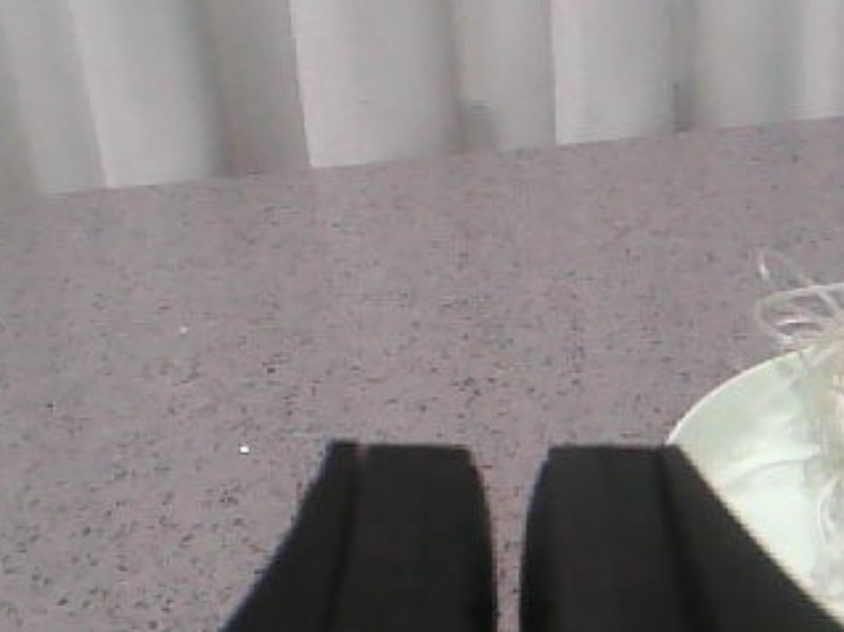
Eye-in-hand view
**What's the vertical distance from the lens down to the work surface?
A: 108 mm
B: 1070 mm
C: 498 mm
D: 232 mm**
D

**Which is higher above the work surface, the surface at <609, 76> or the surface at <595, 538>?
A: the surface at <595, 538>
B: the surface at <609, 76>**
A

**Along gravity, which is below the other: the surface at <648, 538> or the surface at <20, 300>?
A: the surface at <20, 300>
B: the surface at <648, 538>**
A

